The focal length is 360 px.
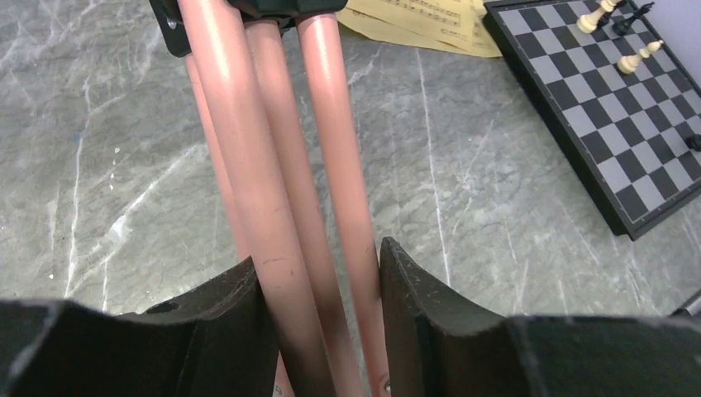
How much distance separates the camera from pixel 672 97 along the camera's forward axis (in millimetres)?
486

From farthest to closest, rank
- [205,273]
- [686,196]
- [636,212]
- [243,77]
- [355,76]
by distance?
1. [686,196]
2. [636,212]
3. [355,76]
4. [205,273]
5. [243,77]

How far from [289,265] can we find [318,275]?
2.3 centimetres

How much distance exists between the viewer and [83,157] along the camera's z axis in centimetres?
25.4

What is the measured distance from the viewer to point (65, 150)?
25.2 centimetres

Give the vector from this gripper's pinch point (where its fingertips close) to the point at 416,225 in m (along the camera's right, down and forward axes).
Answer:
(0.065, 0.004, 0.170)

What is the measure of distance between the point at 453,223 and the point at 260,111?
0.266 m

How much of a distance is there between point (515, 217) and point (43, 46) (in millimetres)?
432

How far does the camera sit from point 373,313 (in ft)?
0.458

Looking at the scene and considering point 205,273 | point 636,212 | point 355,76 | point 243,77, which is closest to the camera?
point 243,77

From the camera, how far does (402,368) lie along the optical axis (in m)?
0.084

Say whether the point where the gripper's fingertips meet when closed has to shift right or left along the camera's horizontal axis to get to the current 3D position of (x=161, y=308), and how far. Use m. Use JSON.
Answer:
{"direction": "left", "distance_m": 0.034}

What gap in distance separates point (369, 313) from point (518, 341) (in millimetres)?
109

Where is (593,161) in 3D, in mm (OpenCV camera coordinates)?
(268, -43, 389)

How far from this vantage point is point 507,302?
0.321 metres

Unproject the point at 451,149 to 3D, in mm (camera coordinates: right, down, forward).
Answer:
(103, -52, 361)

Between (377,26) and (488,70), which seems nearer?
(377,26)

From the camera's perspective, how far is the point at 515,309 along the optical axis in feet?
1.052

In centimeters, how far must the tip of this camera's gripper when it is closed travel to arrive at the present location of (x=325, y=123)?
5.1

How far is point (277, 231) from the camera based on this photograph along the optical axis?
10.1 cm

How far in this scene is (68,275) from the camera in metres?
0.228

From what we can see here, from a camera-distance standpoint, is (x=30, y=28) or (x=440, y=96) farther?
(x=440, y=96)

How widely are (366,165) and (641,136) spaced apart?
36.3 cm

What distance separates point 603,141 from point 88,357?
0.496 metres

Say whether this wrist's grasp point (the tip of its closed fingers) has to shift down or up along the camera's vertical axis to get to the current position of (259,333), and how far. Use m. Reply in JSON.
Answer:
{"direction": "down", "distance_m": 0.019}

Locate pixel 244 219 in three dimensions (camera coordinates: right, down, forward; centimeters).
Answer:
(-3.0, 0.5, 10.0)

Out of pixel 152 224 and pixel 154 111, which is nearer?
pixel 152 224
